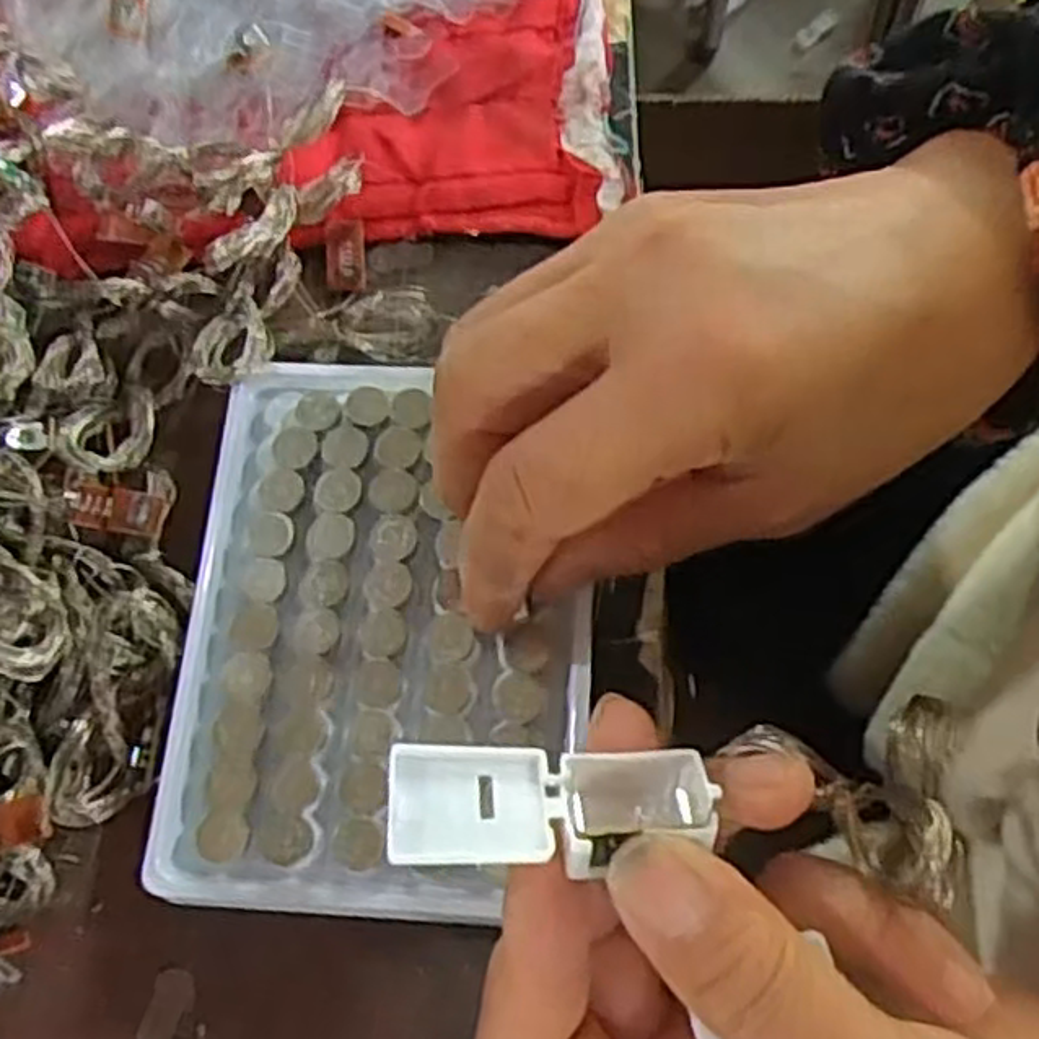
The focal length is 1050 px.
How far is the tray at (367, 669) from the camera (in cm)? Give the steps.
Edge pixels: (367, 365), (367, 917)
Actual size ~ 13.0 cm
Size in pixels = 917 - 365 = 552 px
Depth = focal length * actual size / size in pixels = 1050 * 13.0 / 552 = 24.7 cm
